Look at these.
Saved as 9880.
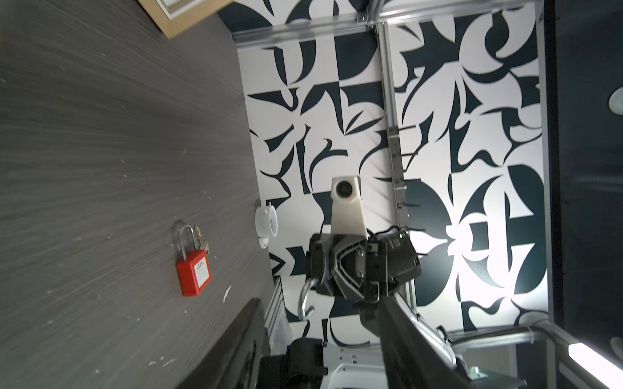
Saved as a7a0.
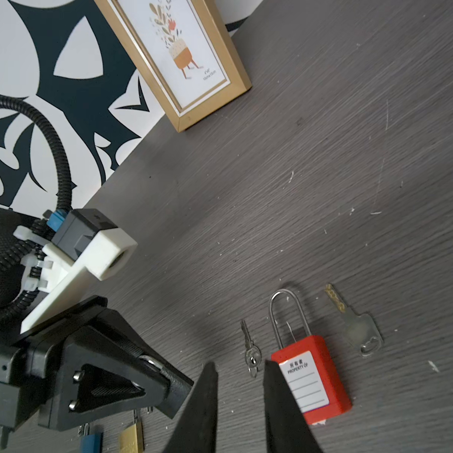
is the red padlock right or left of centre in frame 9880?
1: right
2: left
2
